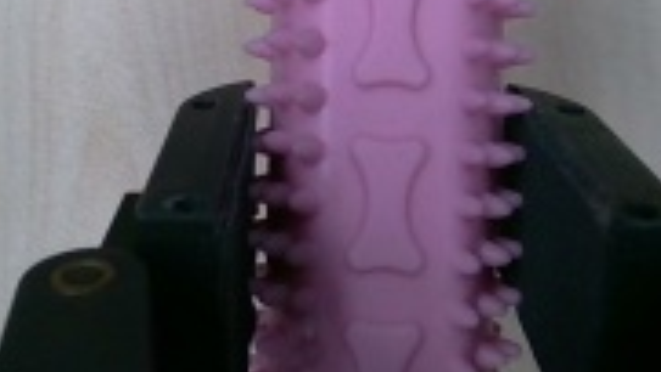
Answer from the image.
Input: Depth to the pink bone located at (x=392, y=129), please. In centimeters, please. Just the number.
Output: 7.5
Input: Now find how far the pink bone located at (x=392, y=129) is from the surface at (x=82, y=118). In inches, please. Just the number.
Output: 3.8
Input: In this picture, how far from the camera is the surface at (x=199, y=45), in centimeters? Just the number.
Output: 15.2
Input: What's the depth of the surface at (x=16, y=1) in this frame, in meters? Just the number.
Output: 0.153
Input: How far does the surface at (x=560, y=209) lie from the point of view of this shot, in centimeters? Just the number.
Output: 7.8
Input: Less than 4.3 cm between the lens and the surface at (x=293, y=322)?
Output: no
